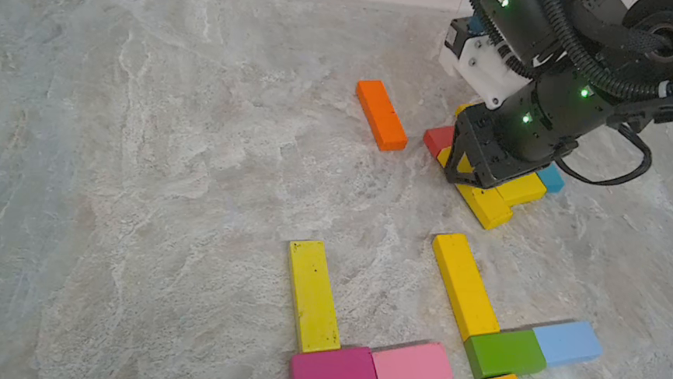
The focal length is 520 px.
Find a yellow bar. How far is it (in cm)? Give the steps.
Location: (311, 268)
Edges: (309, 240), (320, 350)
Span in pixels = √((320 − 309)² + (350 − 240)²) = 111 px
Actual span ≈ 8.2 cm
Distance from the camera = focal length × actual span / span in pixels = 520 × 8.2 / 111 = 38.4 cm
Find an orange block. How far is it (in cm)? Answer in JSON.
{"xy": [373, 96], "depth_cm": 56.4}
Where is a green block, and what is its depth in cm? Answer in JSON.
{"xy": [503, 352], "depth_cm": 41.4}
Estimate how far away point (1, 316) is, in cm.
34.1
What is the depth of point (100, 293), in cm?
36.7
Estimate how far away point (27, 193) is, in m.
0.399
